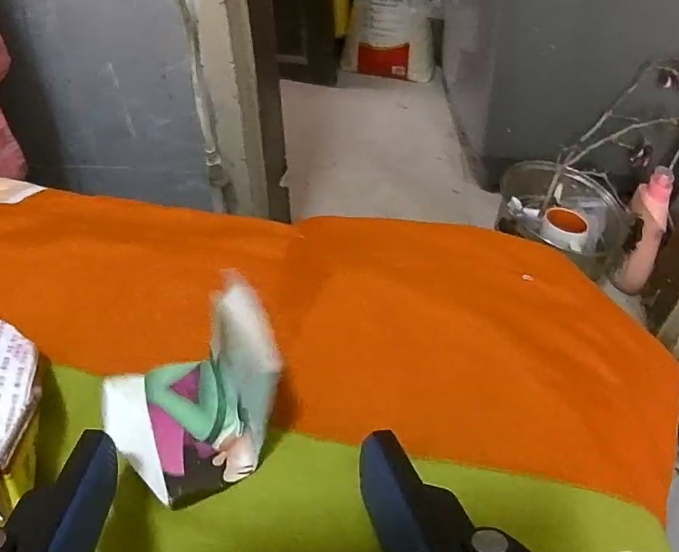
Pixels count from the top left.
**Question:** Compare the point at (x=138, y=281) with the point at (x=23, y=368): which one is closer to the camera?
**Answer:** The point at (x=23, y=368).

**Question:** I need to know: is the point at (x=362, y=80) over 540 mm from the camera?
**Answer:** Yes.

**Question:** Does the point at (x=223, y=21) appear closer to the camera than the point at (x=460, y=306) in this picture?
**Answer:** No.

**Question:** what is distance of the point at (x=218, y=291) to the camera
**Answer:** 166 mm.

